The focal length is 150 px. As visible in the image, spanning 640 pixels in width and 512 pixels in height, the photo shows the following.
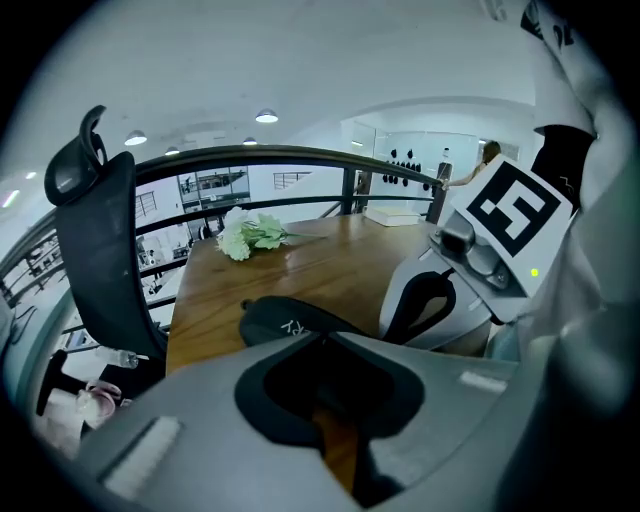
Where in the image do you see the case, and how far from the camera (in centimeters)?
(284,321), 12.9 centimeters

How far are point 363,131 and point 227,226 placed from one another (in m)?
4.532

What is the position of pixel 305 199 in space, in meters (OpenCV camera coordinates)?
(-0.079, -0.285, 0.693)

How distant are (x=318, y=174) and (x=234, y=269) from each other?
7.287 feet

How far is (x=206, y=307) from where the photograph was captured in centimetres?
19.1

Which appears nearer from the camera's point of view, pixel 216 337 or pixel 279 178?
pixel 216 337

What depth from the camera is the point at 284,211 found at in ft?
6.720

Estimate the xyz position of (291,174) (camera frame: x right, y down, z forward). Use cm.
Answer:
(-100.2, -279.2, 455.7)

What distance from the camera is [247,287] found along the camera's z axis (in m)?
0.238

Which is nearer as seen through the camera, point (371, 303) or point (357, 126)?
point (371, 303)

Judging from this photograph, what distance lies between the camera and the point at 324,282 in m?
0.262

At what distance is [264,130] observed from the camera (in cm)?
375.6

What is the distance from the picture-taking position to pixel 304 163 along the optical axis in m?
0.588

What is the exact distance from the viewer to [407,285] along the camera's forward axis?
0.443ft

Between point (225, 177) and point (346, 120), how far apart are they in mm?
4046

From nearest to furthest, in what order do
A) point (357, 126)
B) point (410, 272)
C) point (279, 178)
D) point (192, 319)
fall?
point (410, 272) → point (192, 319) → point (357, 126) → point (279, 178)

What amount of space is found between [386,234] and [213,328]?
513 millimetres

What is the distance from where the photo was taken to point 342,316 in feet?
0.656
